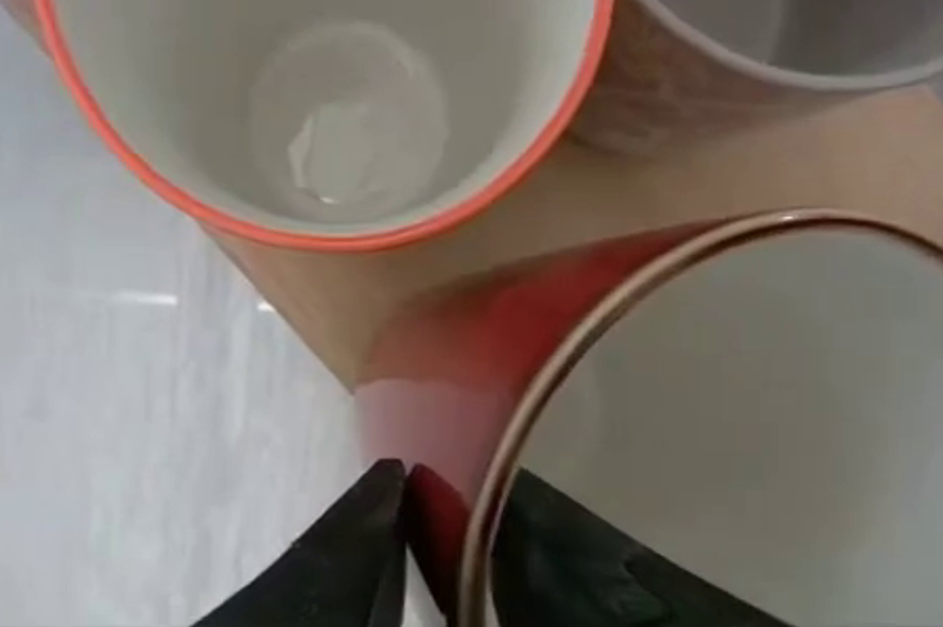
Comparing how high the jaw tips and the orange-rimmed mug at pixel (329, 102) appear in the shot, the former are lower.
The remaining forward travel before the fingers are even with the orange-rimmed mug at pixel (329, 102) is 5 inches.
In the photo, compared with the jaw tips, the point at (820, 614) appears lower.
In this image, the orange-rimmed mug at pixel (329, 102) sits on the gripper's left.
